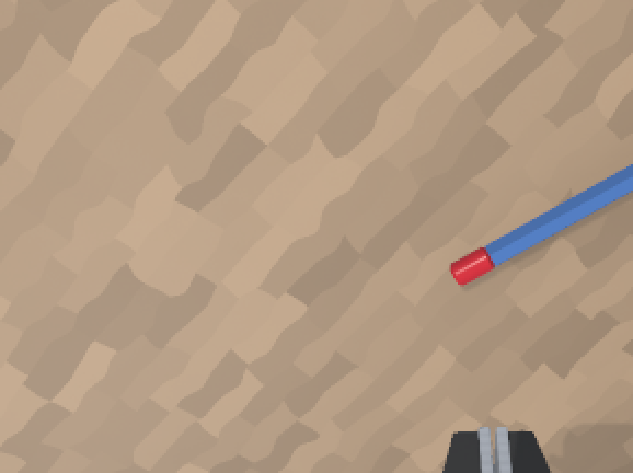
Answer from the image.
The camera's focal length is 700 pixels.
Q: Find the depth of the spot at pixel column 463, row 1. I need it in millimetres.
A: Close to 194 millimetres.
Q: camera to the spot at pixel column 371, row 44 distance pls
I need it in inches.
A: That's 7.9 inches.
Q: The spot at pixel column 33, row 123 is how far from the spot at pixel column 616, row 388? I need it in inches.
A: approx 7.8 inches
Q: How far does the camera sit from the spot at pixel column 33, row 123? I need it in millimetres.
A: Around 212 millimetres.
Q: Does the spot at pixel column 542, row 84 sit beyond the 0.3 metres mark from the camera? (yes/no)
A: no
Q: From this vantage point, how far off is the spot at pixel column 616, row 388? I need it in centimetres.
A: Depth: 23.4 centimetres.
